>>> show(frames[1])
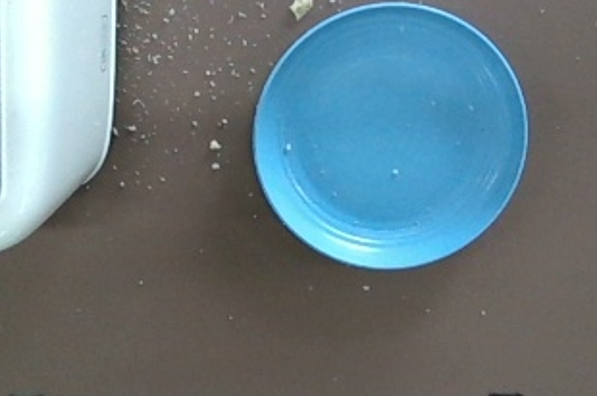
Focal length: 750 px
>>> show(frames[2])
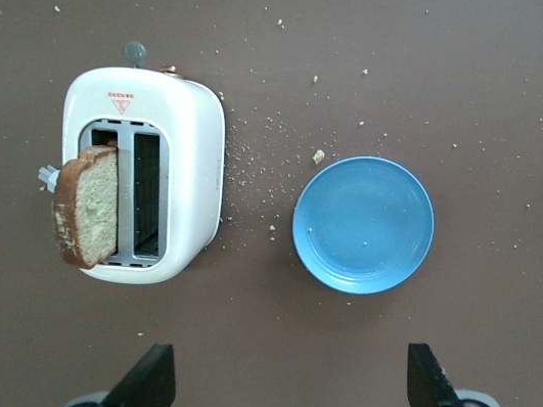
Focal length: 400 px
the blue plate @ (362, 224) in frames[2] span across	198mm.
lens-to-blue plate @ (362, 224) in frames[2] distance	571mm.
